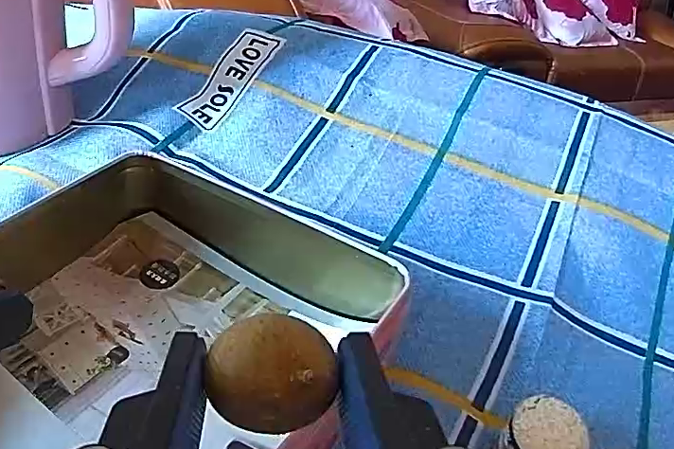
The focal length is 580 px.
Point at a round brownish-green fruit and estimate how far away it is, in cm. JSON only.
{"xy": [272, 373], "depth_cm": 11.0}
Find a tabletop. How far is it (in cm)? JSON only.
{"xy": [592, 229], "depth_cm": 29.4}
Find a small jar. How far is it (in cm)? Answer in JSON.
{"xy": [544, 438], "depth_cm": 17.5}
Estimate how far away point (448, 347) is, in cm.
24.7
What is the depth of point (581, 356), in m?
0.239
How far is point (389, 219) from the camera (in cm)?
32.2
